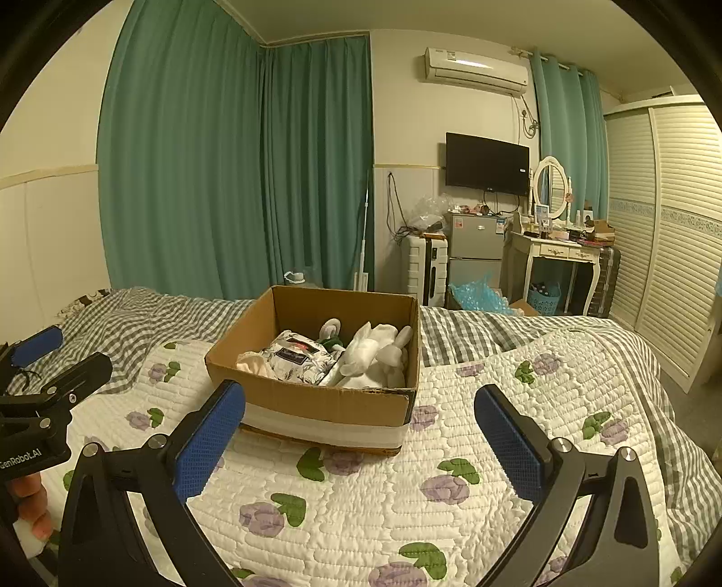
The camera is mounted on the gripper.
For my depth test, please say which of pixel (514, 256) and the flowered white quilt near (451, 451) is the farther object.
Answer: That would be pixel (514, 256).
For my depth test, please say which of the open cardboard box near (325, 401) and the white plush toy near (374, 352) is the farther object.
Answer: That would be the white plush toy.
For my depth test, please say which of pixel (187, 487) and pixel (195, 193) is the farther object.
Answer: That would be pixel (195, 193).
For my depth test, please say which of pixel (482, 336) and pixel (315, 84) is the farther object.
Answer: That would be pixel (315, 84).
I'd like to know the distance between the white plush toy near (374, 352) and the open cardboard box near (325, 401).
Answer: It comes to 4.0 in.
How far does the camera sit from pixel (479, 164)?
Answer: That's 70.9 in.
